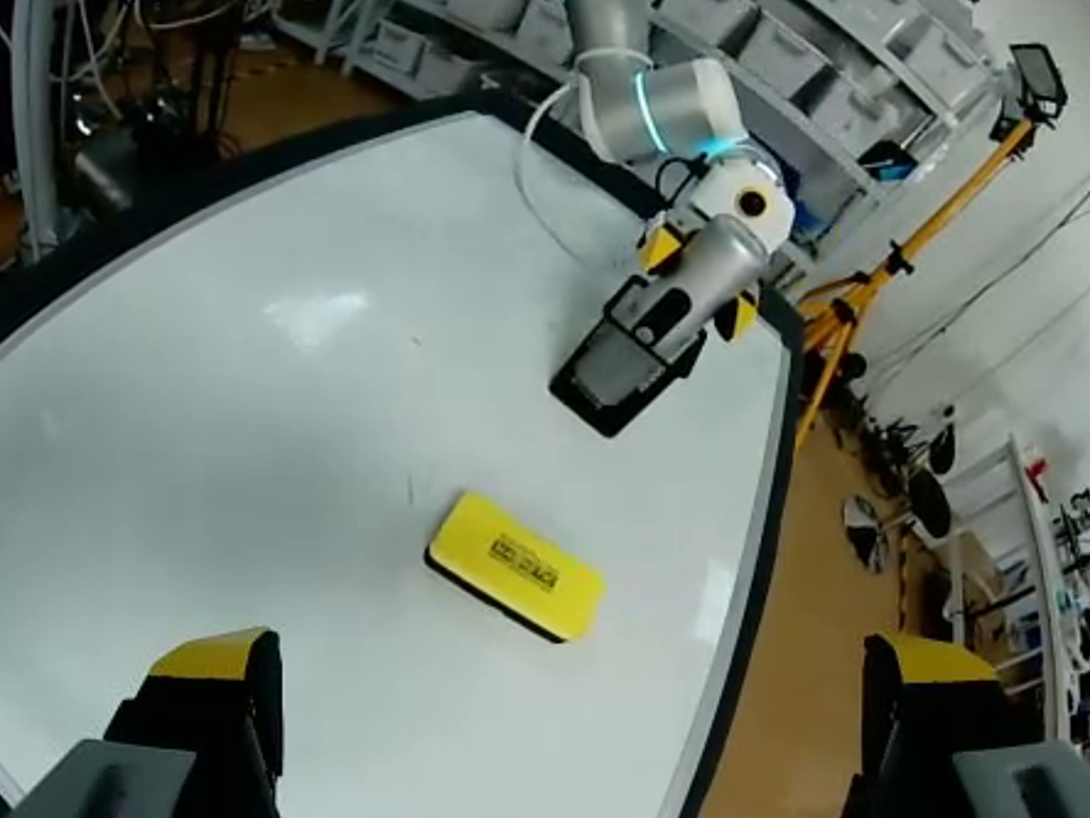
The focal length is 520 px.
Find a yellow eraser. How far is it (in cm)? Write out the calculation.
Pixel: (497, 558)
Opposite edges: (445, 524), (593, 617)
Span in the image = √((593 − 445)² + (617 − 524)²) = 175 px
Real span ≈ 10.8 cm
Distance = focal length × real span ÷ span in the image = 520 × 10.8 ÷ 175 = 32.1 cm
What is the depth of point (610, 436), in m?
0.43
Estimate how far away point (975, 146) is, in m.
1.53
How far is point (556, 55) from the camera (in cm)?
170.7
